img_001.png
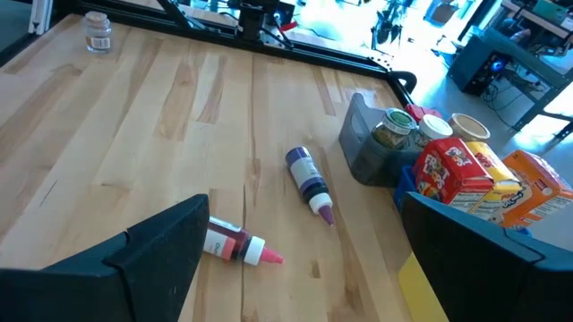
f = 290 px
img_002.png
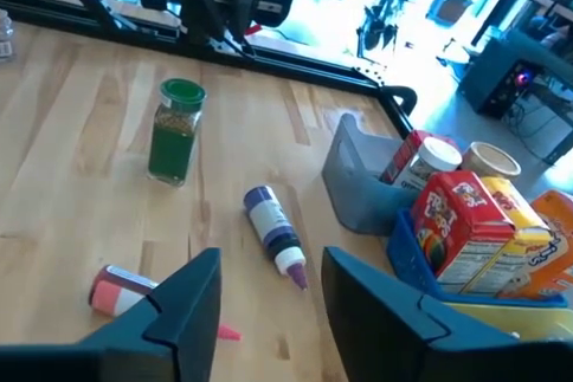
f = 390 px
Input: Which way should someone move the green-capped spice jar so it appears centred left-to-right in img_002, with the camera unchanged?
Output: right
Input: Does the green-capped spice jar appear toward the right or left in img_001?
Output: right
